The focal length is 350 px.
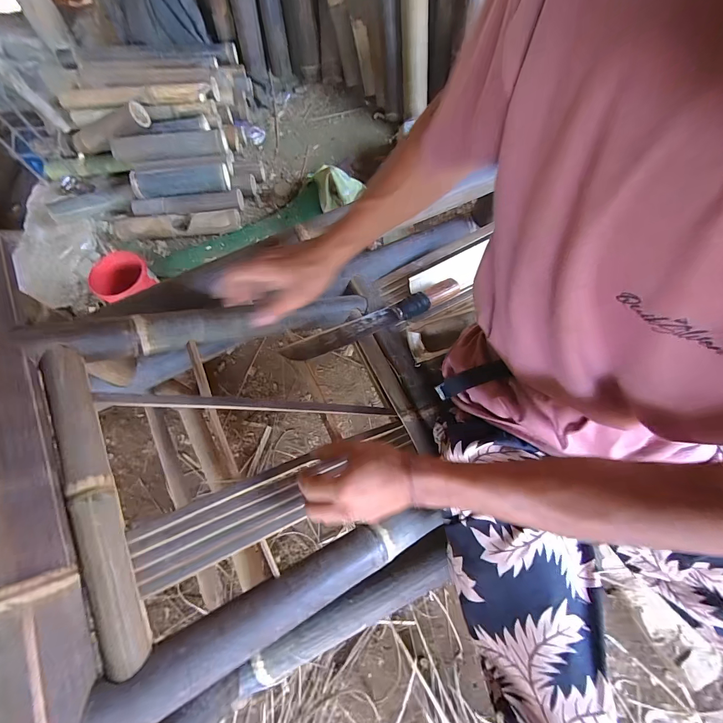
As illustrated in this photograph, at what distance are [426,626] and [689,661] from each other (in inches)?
20.28

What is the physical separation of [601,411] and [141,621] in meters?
0.48

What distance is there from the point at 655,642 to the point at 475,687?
15.13 inches

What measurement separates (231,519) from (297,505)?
76mm

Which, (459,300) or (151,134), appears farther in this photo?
(151,134)

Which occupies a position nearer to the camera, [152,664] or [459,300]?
[152,664]

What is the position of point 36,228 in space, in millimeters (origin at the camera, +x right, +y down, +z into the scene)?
(-1019, -418, 1086)

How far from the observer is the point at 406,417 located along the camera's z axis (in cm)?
57.0

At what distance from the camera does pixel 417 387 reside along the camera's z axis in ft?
2.00

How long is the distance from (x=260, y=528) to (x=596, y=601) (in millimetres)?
412

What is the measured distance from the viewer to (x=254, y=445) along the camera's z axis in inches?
35.54

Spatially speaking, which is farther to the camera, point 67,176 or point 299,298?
point 67,176

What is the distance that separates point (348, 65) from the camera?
132.2cm

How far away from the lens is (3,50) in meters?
1.38

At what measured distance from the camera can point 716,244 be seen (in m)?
0.18

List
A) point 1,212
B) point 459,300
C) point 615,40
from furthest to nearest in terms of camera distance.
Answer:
point 1,212 > point 459,300 > point 615,40

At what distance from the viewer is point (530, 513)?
1.023 feet

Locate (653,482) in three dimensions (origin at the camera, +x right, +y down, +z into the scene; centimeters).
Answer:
(23.2, 9.6, 27.6)

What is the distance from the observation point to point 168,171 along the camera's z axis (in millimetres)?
1036

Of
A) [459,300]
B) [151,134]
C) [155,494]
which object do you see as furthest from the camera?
[151,134]

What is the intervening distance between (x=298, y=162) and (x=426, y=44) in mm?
541

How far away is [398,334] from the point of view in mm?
626

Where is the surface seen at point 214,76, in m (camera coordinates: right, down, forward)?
(-0.481, -0.934, 1.137)
